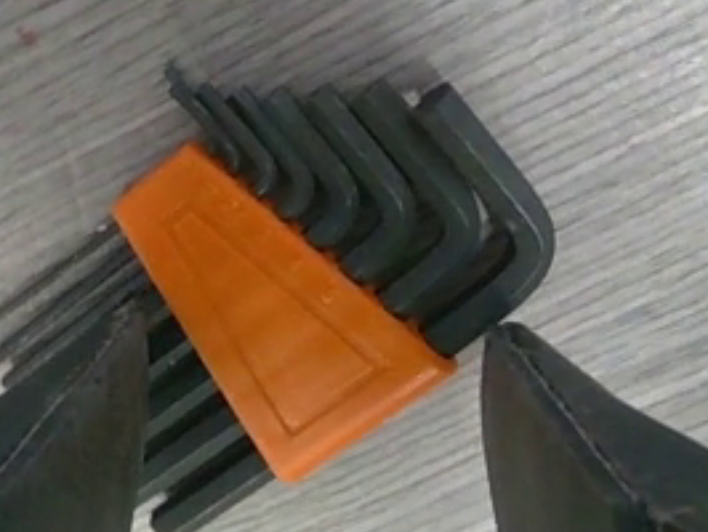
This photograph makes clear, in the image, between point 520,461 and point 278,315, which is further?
point 278,315

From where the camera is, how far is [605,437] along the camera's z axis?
99mm

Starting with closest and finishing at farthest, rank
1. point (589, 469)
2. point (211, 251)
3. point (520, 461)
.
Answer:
point (589, 469) < point (520, 461) < point (211, 251)

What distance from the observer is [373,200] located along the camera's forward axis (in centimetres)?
14.3

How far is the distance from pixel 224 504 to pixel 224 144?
5.7cm

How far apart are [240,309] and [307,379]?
0.54 inches

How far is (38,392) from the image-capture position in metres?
0.111

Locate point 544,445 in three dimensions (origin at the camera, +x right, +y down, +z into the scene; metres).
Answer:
(0.019, 0.018, 0.109)

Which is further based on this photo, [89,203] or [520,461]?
[89,203]

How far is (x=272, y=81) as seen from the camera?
0.142 meters

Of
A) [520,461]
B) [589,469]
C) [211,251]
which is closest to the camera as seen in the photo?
[589,469]

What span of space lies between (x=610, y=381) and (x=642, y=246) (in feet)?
0.074

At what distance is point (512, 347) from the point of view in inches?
5.15

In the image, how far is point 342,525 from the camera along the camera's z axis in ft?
0.562

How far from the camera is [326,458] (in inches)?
6.04

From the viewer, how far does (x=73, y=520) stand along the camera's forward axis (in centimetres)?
10.9

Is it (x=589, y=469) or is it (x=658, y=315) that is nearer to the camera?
(x=589, y=469)

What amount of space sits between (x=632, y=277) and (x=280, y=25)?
6.3 centimetres

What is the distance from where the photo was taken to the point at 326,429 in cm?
15.1

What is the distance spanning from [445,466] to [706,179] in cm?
5.9

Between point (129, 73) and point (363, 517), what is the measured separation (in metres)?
0.080

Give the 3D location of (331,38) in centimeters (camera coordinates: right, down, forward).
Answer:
(-0.3, -3.1, 13.9)

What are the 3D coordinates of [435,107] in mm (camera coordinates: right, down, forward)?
(11, -21, 137)
